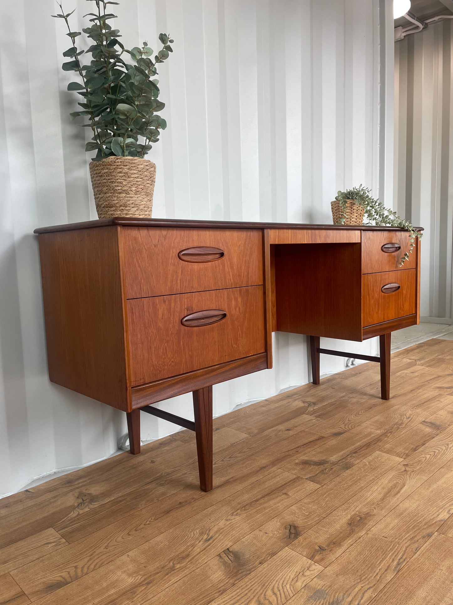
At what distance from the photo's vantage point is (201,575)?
3.05 feet

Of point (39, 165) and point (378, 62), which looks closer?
point (39, 165)

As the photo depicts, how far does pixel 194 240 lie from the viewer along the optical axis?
1.12 m

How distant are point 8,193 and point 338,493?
1187mm

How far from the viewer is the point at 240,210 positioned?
1.86 metres

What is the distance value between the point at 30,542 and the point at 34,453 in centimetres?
31

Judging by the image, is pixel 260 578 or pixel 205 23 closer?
pixel 260 578

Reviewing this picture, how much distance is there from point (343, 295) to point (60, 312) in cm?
102

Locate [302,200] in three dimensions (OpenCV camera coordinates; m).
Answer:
(0.35, -0.47, 2.12)

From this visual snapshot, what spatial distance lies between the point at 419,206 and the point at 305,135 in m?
2.20

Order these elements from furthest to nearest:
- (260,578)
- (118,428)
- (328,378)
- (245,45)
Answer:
(328,378), (245,45), (118,428), (260,578)

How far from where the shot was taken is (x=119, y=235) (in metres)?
0.97

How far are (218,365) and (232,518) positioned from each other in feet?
1.22

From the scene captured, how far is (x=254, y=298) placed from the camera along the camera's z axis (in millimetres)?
1291

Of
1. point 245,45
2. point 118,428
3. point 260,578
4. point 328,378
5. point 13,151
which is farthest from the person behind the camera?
point 328,378

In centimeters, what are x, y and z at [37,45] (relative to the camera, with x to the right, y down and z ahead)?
(-52, -70, 127)

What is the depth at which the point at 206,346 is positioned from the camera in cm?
117

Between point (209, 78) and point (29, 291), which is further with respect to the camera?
point (209, 78)

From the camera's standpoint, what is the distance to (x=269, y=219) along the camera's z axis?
6.51 feet

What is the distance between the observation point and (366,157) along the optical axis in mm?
2469

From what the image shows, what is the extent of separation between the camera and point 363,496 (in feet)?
3.95

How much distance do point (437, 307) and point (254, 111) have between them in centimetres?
273

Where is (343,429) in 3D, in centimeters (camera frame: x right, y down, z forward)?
(42, 46, 165)
